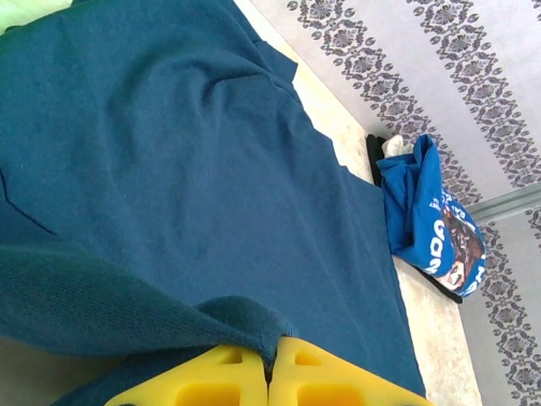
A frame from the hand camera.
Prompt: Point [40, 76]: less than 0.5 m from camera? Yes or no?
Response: Yes.

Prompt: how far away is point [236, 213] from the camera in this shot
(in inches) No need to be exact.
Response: 15 in.

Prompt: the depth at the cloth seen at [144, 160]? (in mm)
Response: 297 mm.

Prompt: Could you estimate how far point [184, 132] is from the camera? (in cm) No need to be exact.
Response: 34 cm.

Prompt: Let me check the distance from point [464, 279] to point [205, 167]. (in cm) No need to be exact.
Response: 57 cm.

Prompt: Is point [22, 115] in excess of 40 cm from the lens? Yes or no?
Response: No.

